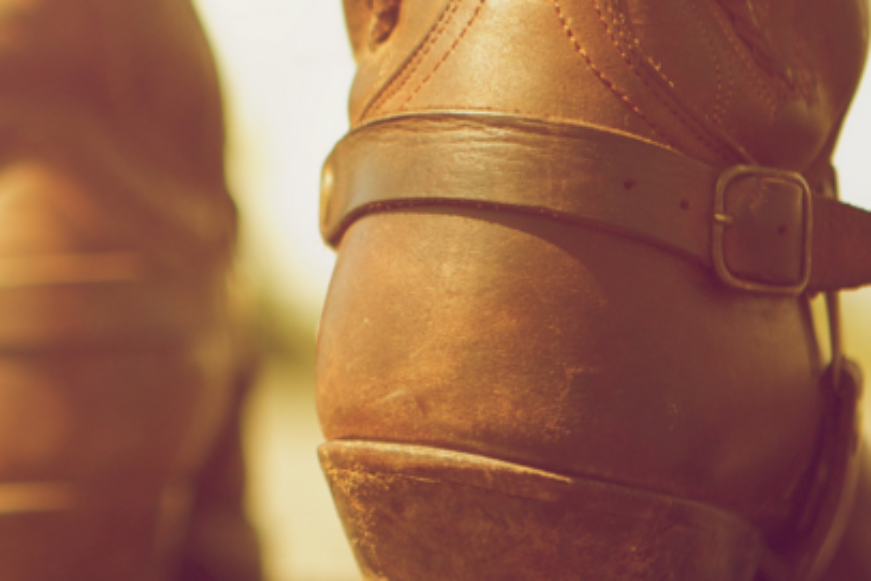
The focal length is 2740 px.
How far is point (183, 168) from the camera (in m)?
0.68
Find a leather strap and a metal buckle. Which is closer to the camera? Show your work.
Leather strap: at (1, 305), depth ≈ 64.6 cm
Metal buckle: at (730, 221), depth ≈ 48.4 cm
Depths: 48.4 < 64.6
Closer: metal buckle
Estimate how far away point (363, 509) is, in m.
0.48
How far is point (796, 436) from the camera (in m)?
0.49
